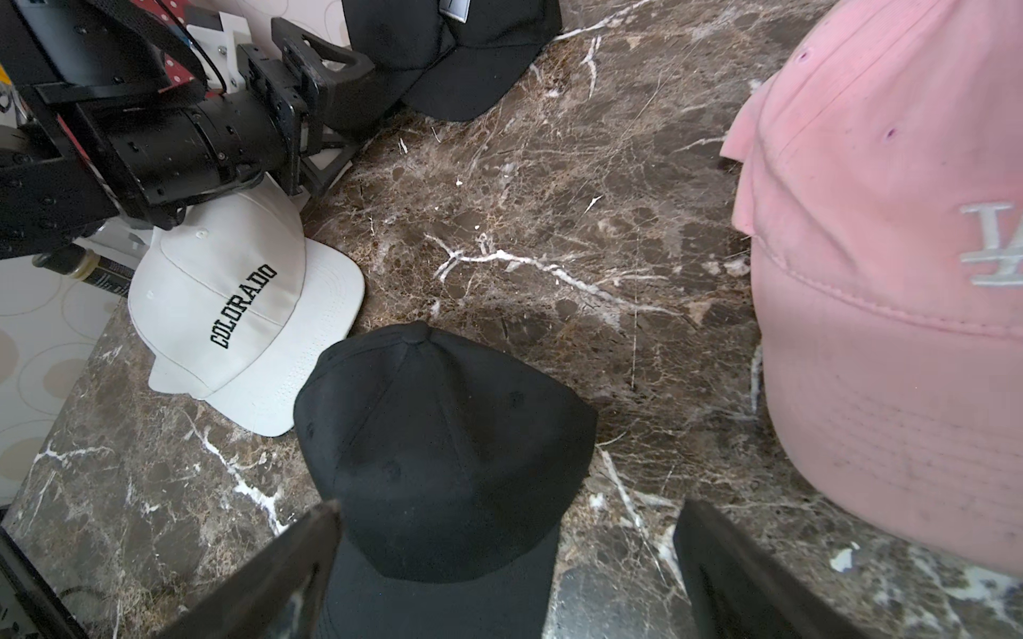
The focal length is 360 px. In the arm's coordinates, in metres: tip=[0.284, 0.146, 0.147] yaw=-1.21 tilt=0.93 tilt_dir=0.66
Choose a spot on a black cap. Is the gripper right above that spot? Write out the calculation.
Black cap: pixel (445, 440)
Spot straight below the gripper: (596, 502)
Gap right in the picture: about -0.056 m
Gap up in the picture: about 0.025 m
Picture right, in the arm's axes = (cos(yaw), sin(yaw)) = (cos(-1.21), sin(-1.21)) = (0.353, -0.936)
Picture up, in the arm's axes = (-sin(yaw), cos(yaw)) = (0.936, 0.353)
Move = gap right * picture right + gap up * picture up = -0.056 * (0.353, -0.936) + 0.025 * (0.936, 0.353) = (0.004, 0.061) m
New position = tip + move = (0.284, 0.146) + (0.004, 0.061) = (0.288, 0.207) m
Distance to move = sqrt(0.004^2 + 0.061^2) = 0.061 m
Lined up (within 0.02 m)? 0.061 >= 0.02, so no
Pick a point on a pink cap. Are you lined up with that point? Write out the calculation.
Pink cap: pixel (875, 140)
Spot straight below the gripper: (596, 502)
Gap right in the picture: about 0.145 m
Gap up in the picture: about 0.139 m
Picture right, in the arm's axes = (cos(yaw), sin(yaw)) = (cos(-1.21), sin(-1.21)) = (0.353, -0.936)
Picture up, in the arm's axes = (-sin(yaw), cos(yaw)) = (0.936, 0.353)
Move = gap right * picture right + gap up * picture up = 0.145 * (0.353, -0.936) + 0.139 * (0.936, 0.353) = (0.181, -0.087) m
New position = tip + move = (0.284, 0.146) + (0.181, -0.087) = (0.465, 0.059) m
Distance to move = sqrt(0.181^2 + (-0.087)^2) = 0.201 m
Lined up (within 0.02 m)? 0.201 >= 0.02, so no
